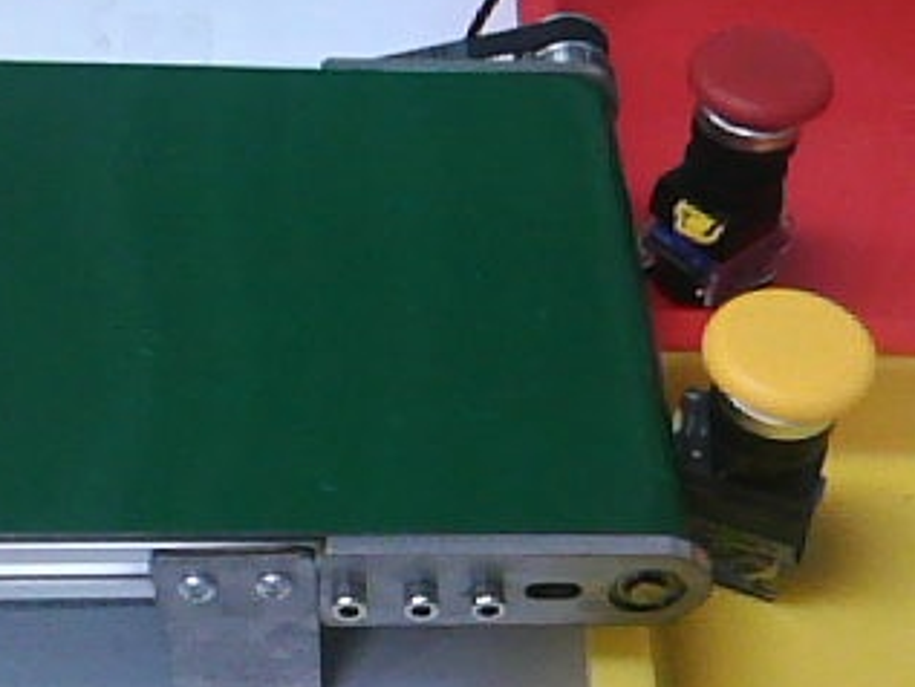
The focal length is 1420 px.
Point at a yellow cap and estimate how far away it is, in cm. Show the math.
Pixel: (786, 350)
Endpoints: (710, 317), (862, 393)
Apparent size = √((862 - 710)² + (393 - 317)²) = 170 px
Physical size ≈ 3.7 cm
Distance = focal length × physical size / apparent size = 1420 × 3.7 / 170 = 30.9 cm
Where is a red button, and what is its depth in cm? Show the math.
Pixel: (760, 79)
Endpoints: (691, 79), (832, 79)
Apparent size = 832 - 691 = 141 px
Physical size ≈ 3.7 cm
Distance = focal length × physical size / apparent size = 1420 × 3.7 / 141 = 37.3 cm
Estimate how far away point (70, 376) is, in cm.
30.6
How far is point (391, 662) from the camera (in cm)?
35.0
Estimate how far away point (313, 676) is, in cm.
32.1
